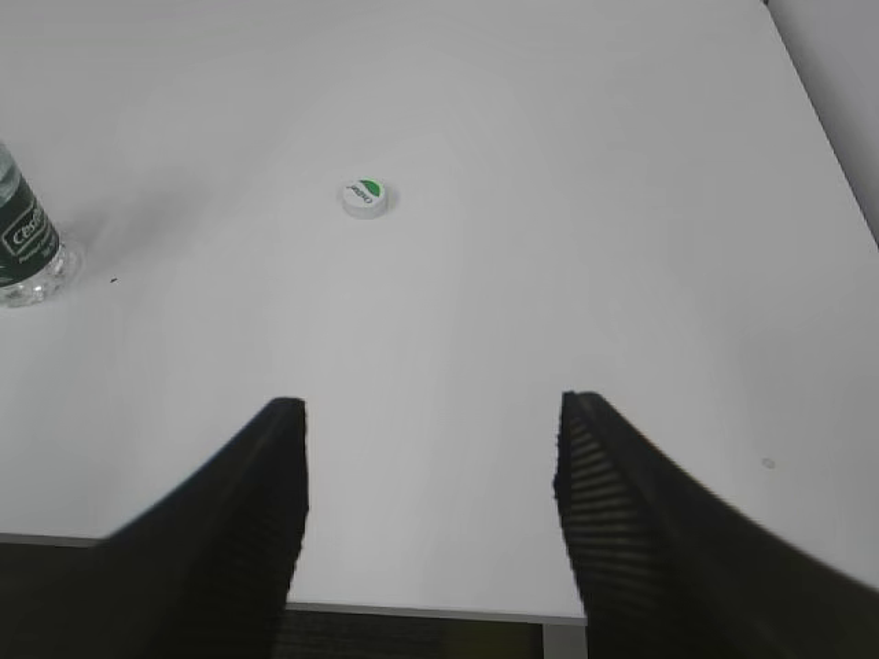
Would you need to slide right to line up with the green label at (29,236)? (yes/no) No.
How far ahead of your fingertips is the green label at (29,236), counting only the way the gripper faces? 0.275 metres.
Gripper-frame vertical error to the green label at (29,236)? Down: 0.052 metres.
